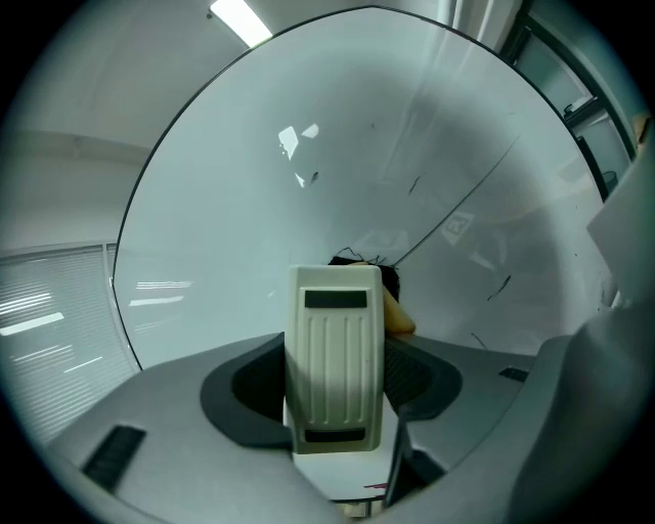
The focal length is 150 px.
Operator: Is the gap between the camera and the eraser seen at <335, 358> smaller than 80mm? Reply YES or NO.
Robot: NO
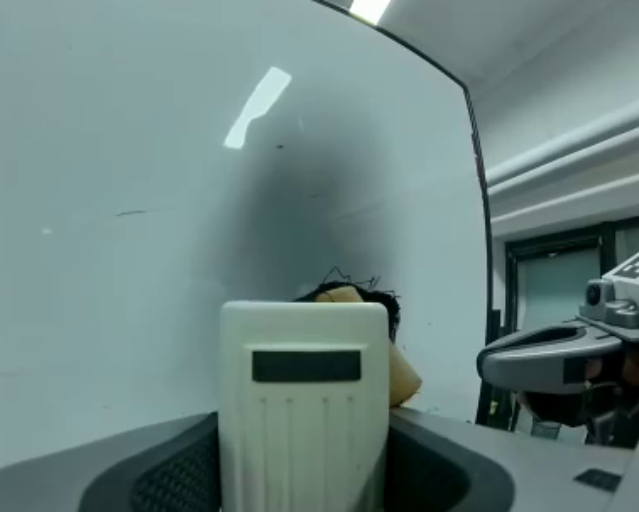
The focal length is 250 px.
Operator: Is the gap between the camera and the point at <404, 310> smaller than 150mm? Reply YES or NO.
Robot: NO
